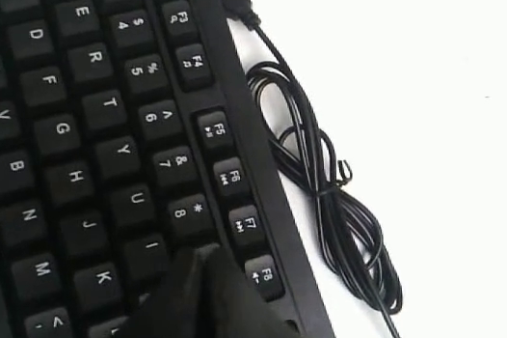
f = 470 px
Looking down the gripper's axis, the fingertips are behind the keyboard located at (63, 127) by 2.7 inches.
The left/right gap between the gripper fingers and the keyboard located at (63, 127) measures 2.0 inches to the left.
